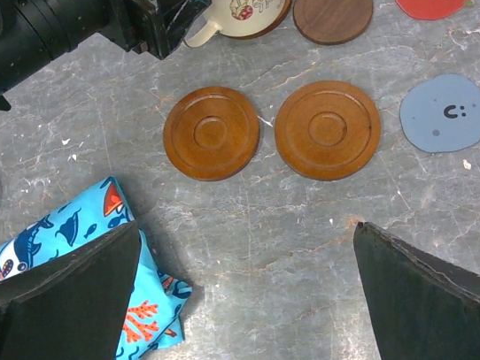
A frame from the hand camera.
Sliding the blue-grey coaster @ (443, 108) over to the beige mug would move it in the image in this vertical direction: up.
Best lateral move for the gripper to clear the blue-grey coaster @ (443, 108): left.
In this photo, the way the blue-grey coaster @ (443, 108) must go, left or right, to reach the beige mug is left.
